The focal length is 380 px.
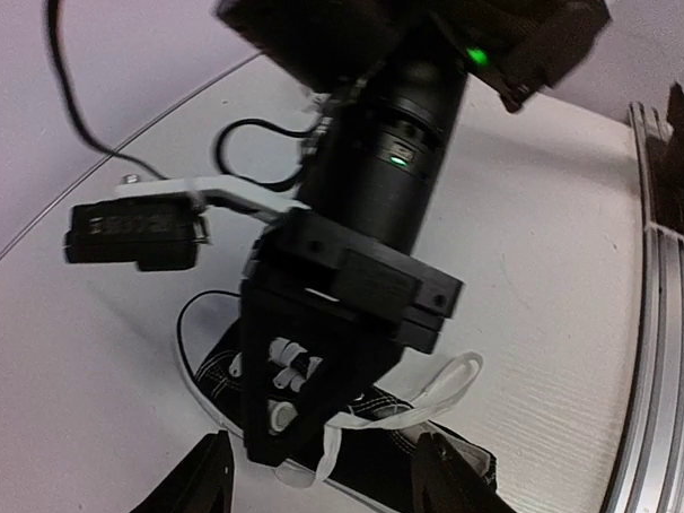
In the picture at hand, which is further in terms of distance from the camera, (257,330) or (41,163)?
(41,163)

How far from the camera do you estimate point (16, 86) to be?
0.365 meters

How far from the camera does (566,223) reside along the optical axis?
14.03 inches

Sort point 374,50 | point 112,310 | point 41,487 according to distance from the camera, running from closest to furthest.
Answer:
1. point 374,50
2. point 41,487
3. point 112,310

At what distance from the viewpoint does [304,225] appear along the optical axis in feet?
0.380

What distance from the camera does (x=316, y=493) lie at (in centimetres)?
22.2

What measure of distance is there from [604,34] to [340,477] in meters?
0.667

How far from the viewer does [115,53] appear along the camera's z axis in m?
0.486

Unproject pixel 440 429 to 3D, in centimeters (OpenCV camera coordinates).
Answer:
(5.8, 10.0, 20.2)

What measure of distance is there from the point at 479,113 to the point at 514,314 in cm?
32.4

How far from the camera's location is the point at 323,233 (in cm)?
11.7

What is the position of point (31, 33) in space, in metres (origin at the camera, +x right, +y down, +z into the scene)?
(-0.432, -0.314, 0.349)

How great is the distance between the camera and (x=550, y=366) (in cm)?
26.4

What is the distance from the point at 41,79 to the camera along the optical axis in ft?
1.298

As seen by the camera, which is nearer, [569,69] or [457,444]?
[569,69]

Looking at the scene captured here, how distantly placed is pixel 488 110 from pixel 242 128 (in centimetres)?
35.5

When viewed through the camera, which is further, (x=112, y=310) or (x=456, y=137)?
(x=456, y=137)

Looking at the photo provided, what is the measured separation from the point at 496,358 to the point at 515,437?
64 mm

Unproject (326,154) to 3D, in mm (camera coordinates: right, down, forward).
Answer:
(-6, -41, 151)

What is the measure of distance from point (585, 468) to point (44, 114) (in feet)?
2.451

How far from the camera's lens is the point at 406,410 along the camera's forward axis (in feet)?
0.673

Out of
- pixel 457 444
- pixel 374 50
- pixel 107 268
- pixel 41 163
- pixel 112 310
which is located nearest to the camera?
pixel 374 50

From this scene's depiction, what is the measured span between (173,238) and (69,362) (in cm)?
27.6
